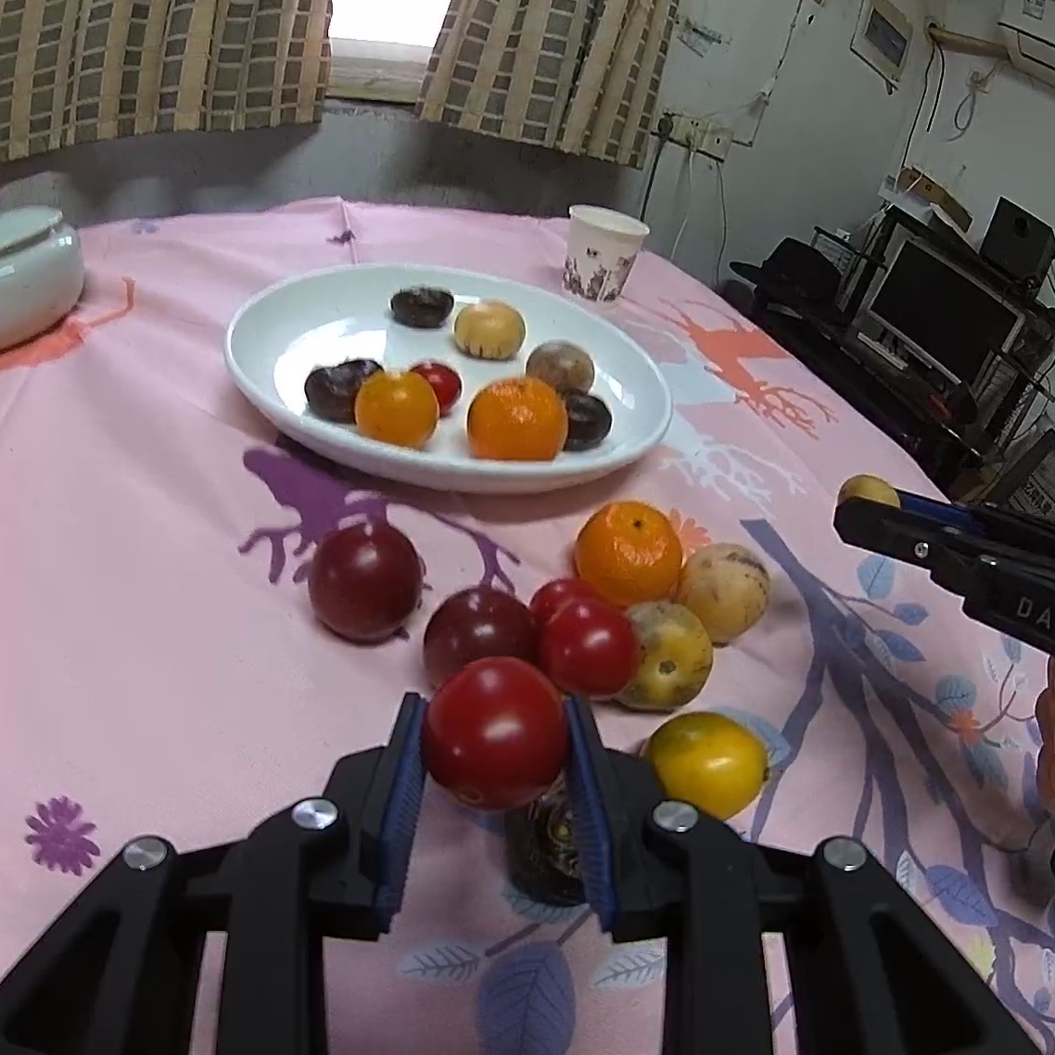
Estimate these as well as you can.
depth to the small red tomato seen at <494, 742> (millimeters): 99
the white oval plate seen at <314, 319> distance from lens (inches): 13
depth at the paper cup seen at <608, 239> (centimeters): 41
